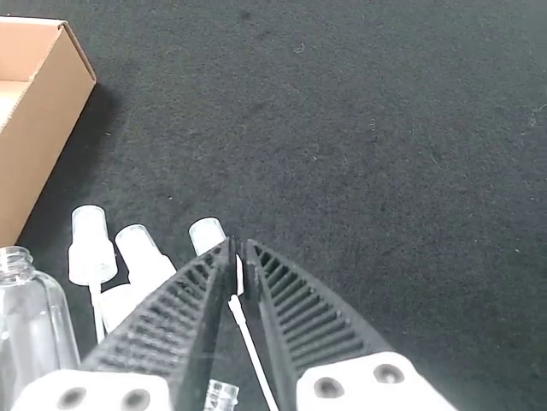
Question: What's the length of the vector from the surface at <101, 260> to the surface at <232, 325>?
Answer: About 76mm

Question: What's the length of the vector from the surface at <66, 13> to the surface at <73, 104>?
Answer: About 134mm

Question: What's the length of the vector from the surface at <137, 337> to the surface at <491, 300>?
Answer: About 177mm

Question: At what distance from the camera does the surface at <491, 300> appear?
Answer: About 194mm

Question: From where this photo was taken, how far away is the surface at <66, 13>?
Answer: About 342mm

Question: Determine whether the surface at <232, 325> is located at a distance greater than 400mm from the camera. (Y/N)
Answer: N

